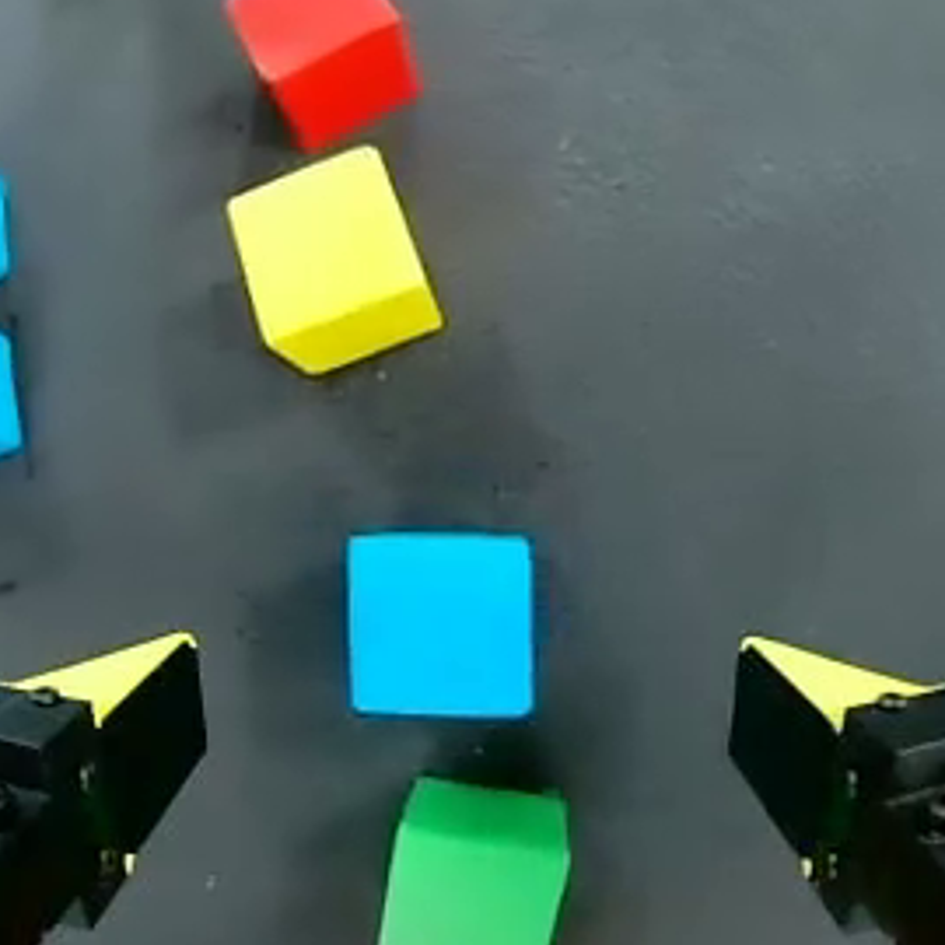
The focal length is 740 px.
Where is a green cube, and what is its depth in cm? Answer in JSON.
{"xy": [474, 880], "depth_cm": 10.8}
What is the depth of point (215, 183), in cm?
16.7
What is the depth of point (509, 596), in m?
0.117
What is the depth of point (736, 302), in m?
0.151
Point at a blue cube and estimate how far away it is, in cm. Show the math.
Pixel: (446, 624)
Endpoints: (348, 628), (533, 628)
Size in pixels = 533 - 348 = 185 px
Physical size ~ 3.1 cm
Depth = focal length * physical size / size in pixels = 740 * 3.1 / 185 = 12.4 cm
